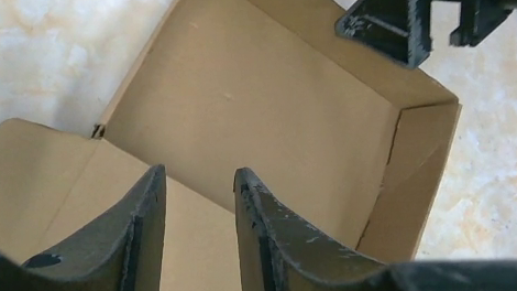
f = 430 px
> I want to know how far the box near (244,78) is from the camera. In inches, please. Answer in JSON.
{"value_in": 15}
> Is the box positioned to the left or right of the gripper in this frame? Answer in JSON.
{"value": "right"}
